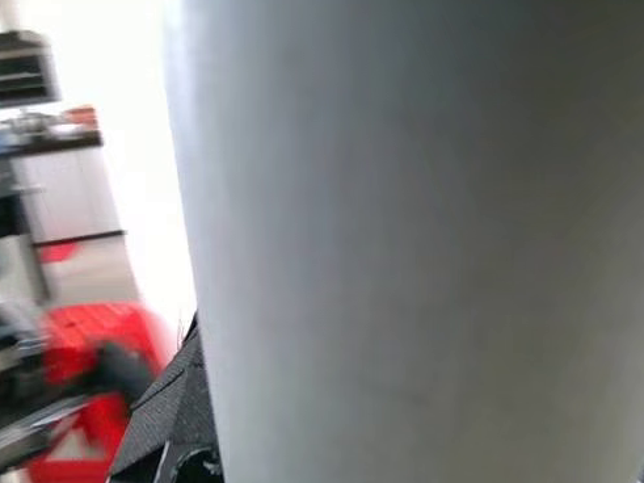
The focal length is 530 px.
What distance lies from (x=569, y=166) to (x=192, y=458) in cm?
5.3

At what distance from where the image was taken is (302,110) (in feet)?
0.147

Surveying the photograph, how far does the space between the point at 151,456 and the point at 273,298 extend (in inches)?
1.14

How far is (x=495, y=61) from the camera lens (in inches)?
1.59

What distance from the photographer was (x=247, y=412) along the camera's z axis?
6.2 centimetres

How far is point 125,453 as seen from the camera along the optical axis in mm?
67

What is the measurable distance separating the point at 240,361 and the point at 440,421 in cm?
2.2

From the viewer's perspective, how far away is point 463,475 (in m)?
0.057

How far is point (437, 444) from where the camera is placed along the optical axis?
5.6 cm

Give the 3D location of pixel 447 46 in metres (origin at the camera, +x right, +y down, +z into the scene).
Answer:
(0.010, -0.015, 0.040)

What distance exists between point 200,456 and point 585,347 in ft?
0.148

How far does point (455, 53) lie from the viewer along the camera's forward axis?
4.0 centimetres

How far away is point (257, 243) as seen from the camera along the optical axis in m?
0.052

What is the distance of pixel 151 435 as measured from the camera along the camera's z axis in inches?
2.64

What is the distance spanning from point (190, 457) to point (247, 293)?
0.95 inches

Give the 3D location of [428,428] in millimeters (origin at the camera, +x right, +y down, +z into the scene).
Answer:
(11, 19, 55)

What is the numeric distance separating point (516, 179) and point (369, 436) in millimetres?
31

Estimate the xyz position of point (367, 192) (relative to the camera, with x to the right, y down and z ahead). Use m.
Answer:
(0.004, -0.004, 0.046)
